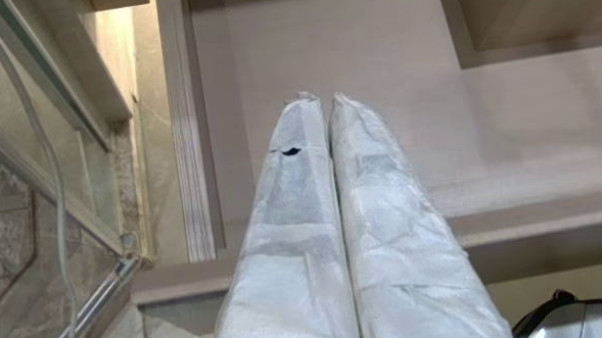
pixel (45, 256) further than 53 centimeters from cam
Yes or no?
=> yes
How far off is pixel (45, 256) from pixel (458, 137)? Roughly is fine.
=> 48 centimeters
Please estimate how far pixel (470, 113) lies from pixel (414, 134). Roughly is fine.
=> 5 centimeters
At what distance from the camera does pixel (470, 113) appear? Roughly is fine.
=> 58 centimeters
Can you tell if pixel (83, 204) is more than 30 centimeters away from the camera? Yes or no?
=> yes
